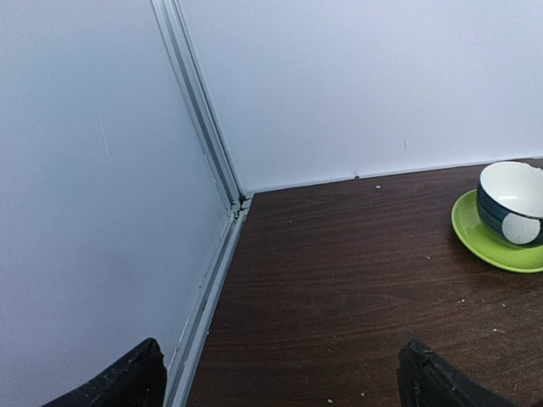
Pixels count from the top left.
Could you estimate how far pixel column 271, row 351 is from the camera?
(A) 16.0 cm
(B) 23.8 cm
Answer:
(B) 23.8 cm
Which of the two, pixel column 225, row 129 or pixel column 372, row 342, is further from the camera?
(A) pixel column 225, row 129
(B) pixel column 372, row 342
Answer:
(A) pixel column 225, row 129
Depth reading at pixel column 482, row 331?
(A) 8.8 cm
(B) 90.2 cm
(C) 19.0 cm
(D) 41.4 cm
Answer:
(C) 19.0 cm
